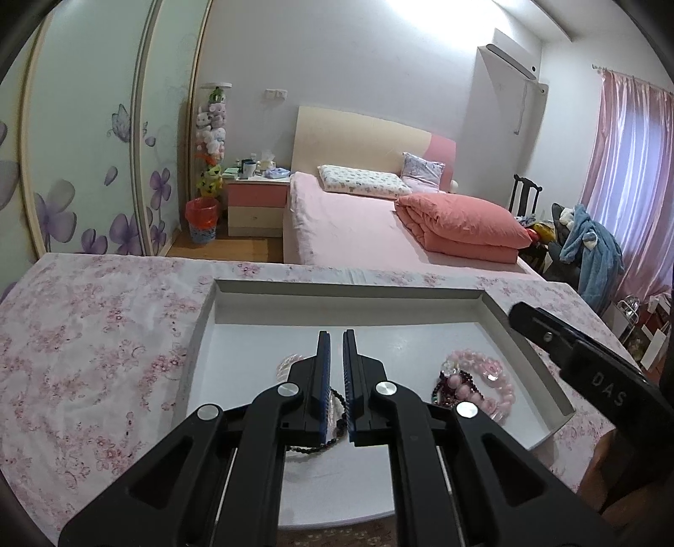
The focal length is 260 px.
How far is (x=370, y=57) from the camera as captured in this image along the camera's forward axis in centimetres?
159.8

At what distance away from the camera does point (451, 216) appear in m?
1.14

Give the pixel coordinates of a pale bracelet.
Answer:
(291, 362)

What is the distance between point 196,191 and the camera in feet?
6.07

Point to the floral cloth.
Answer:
[84, 337]

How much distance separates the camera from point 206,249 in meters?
1.70

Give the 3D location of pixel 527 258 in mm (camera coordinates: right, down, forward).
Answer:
(1828, -147, 2000)

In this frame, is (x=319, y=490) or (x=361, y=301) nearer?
(x=319, y=490)

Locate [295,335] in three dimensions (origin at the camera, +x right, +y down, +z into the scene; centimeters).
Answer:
(-3.8, 5.9, 23.8)

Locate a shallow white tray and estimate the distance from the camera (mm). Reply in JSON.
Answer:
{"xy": [346, 290], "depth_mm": 267}

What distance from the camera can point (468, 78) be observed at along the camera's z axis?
69.38 inches

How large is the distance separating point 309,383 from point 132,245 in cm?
153.7

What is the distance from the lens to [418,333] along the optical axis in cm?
26.8

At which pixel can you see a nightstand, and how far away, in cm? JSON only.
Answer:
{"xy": [257, 202], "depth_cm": 179.8}

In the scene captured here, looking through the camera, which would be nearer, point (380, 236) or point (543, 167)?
point (380, 236)

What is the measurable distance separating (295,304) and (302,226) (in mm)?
1019

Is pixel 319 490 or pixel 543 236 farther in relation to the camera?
pixel 543 236

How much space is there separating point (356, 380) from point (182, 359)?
0.18m

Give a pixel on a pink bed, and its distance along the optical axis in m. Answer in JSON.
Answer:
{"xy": [358, 227], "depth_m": 1.290}

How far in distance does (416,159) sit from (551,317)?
2.22m

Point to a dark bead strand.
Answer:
(339, 404)

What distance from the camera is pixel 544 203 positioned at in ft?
6.96

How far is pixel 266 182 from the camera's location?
5.663 feet
